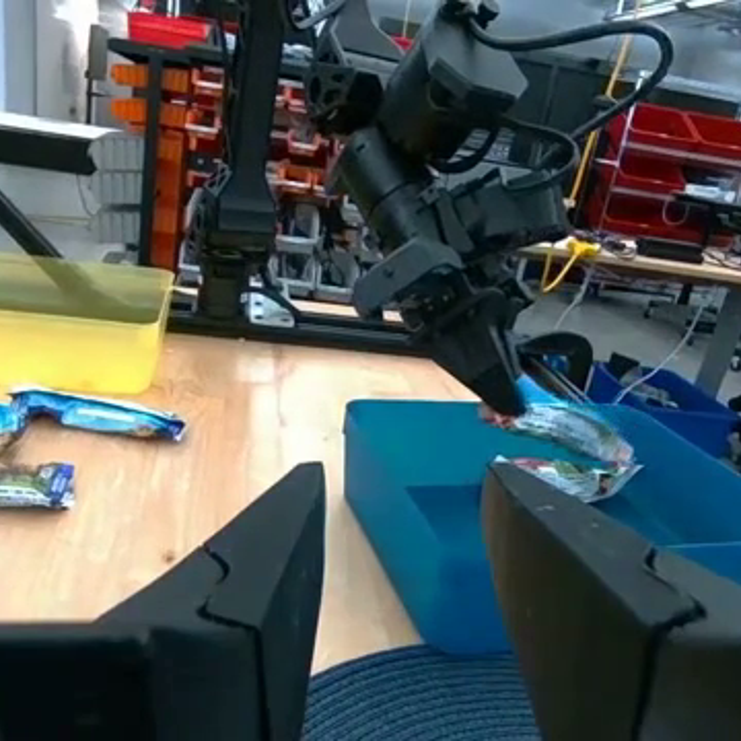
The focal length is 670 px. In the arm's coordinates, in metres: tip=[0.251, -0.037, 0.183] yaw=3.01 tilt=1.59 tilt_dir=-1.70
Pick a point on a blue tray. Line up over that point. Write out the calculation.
Blue tray: pixel (422, 445)
Going straight down, the gripper lands: below the picture
Gap right in the picture ~ 0.070 m
Gap up in the picture ~ 0.361 m
Picture right, in the arm's axes = (cos(yaw), sin(yaw)) = (cos(3.01), sin(3.01)) = (-0.991, 0.131)
Picture up, in the arm's axes = (-sin(yaw), cos(yaw)) = (-0.131, -0.991)
Move = gap right * picture right + gap up * picture up = 0.070 * (-0.991, 0.131) + 0.361 * (-0.131, -0.991) = (-0.117, -0.349) m
Goal = tip + move = (0.251, -0.037) + (-0.117, -0.349) = (0.134, -0.386) m
Distance to move = sqrt((-0.117)**2 + (-0.349)**2) = 0.368 m
Lined up already (within 0.02 m)? 0.368 >= 0.02, so no
